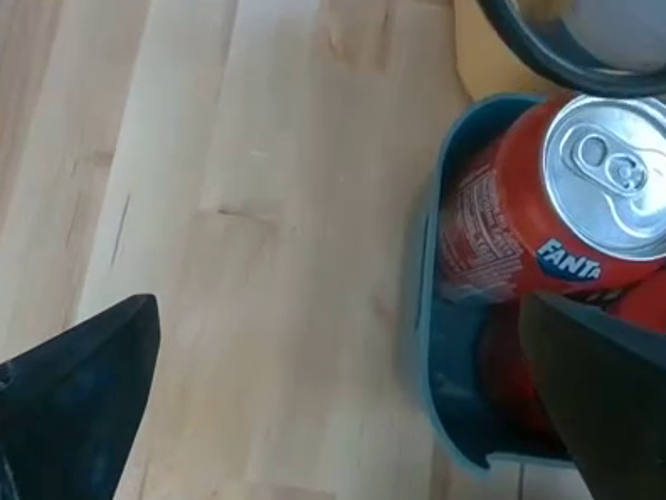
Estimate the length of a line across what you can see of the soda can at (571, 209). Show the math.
Real size ≈ 6.0 cm
Opposite edges: (558, 99), (581, 289)
Apparent size = √((581 − 558)² + (289 − 99)²) = 191 px
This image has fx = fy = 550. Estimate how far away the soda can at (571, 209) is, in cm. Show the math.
Distance = focal length × real size / apparent size = 550 × 6.0 / 191 = 17.3 cm
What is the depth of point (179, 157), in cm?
27.5
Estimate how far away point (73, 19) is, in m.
0.284
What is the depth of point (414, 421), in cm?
26.1
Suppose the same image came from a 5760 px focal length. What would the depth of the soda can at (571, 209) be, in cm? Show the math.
Distance = focal length × real size / apparent size = 5760 × 6.0 / 191 = 180.9 cm
